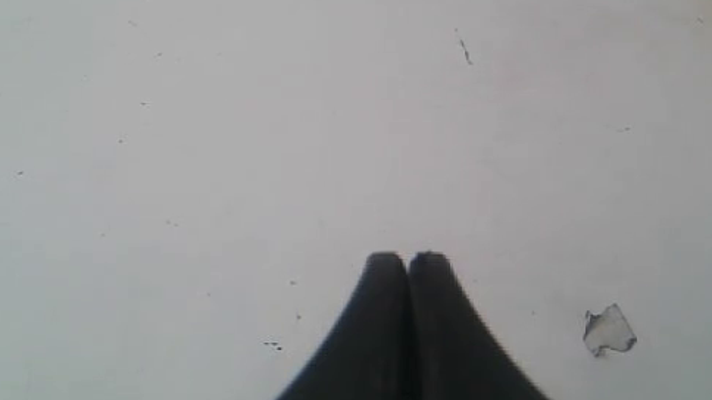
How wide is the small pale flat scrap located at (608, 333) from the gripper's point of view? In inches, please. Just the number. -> 0.8
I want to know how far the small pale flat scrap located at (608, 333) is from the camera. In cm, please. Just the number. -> 29.3
